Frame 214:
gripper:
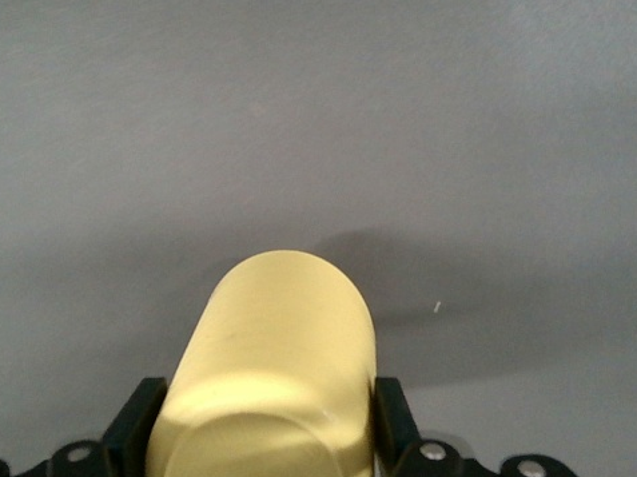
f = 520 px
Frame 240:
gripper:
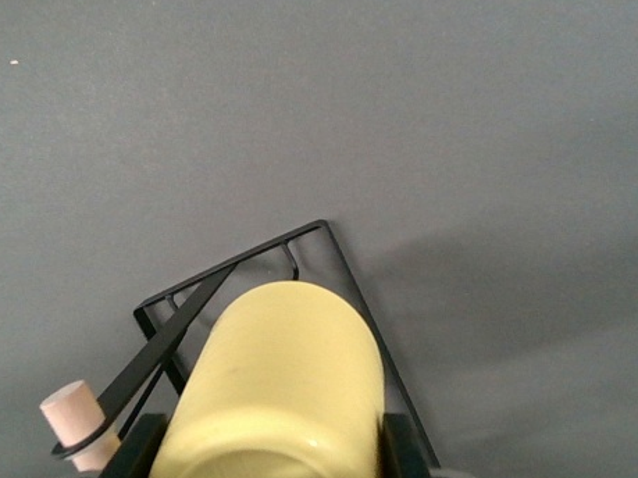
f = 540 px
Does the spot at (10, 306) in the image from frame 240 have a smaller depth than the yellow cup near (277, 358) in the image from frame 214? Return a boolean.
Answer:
false
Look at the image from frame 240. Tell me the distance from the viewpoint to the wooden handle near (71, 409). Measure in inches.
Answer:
5.9 inches
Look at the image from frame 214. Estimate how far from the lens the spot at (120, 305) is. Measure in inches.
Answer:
10.1 inches
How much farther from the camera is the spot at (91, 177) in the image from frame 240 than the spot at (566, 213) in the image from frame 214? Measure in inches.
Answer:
3.2 inches
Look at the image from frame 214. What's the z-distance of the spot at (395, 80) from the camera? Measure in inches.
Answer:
8.8 inches
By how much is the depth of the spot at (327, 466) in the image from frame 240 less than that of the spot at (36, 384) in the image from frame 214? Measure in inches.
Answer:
5.9 inches
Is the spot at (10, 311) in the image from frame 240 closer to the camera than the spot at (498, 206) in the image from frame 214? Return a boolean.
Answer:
false
